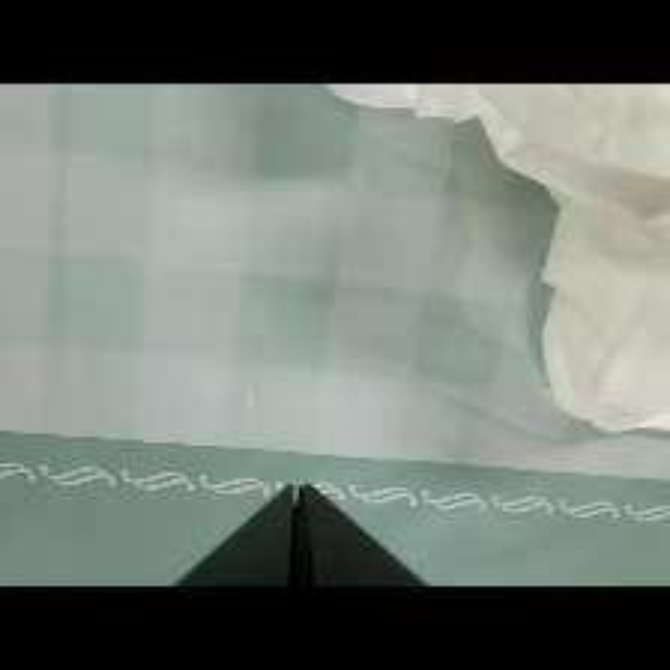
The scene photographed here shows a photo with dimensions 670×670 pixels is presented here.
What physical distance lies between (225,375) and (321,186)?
0.315 feet

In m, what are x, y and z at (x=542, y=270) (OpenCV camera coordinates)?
(0.117, -0.047, 0.320)

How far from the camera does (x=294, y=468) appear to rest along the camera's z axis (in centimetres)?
33.8

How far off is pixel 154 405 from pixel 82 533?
3.00 inches

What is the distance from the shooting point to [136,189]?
0.293 meters

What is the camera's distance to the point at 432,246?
31.1 cm

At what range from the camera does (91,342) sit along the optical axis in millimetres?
311

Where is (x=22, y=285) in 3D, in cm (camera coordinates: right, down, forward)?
(-11.7, -3.8, 30.0)

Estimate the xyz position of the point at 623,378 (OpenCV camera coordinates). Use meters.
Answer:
(0.159, 0.003, 0.328)

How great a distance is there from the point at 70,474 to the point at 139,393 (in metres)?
0.053

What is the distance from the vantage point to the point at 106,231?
11.69 inches

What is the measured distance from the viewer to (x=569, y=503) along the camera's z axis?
358 millimetres

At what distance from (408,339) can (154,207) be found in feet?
0.427

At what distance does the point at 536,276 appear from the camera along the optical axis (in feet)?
1.050

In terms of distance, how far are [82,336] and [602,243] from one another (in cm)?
24.2

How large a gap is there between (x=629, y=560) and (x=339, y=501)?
0.538ft

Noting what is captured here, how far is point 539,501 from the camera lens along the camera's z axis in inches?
14.01

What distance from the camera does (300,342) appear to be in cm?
31.9
